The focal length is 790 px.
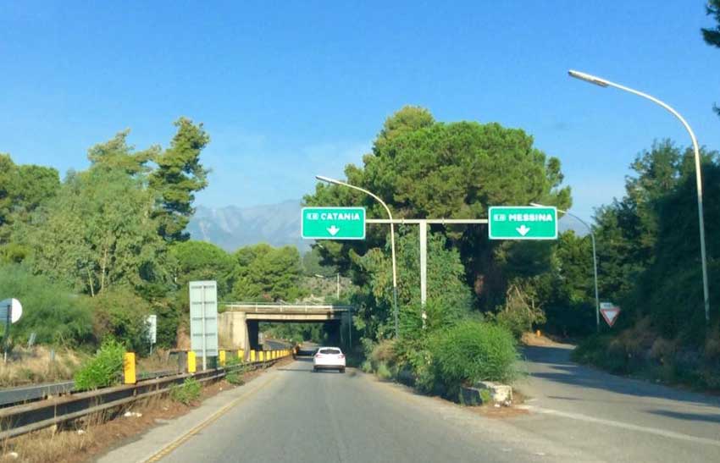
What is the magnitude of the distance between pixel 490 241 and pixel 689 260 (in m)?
16.9

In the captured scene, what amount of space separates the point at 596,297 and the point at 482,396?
94.2 ft

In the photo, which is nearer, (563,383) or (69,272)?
(563,383)

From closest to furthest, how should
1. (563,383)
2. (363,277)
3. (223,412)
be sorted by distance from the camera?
1. (223,412)
2. (563,383)
3. (363,277)

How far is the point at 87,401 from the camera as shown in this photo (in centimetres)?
1371

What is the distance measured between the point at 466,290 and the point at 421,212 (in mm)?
5243

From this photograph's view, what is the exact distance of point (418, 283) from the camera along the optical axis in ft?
143

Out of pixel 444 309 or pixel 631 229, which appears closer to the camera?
pixel 444 309

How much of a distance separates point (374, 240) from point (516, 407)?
1361 inches

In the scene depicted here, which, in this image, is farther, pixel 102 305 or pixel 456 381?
pixel 102 305

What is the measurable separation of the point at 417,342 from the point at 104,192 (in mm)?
36919

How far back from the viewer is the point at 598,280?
65.7 m

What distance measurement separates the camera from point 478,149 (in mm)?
45656

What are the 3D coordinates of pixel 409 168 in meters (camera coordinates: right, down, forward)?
(2.90, -3.66, 46.03)

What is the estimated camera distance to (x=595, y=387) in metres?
26.2

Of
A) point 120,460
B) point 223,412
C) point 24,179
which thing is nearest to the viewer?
point 120,460

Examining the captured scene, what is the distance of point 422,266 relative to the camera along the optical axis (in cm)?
3025

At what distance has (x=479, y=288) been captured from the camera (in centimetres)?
5388

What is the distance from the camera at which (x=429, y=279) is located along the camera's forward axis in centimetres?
4316

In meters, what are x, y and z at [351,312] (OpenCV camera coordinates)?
(-0.76, 7.72, 74.81)

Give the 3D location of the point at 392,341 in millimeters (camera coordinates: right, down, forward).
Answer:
(1594, 5383, 38500)

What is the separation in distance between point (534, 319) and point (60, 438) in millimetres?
56564

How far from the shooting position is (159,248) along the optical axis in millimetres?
59719
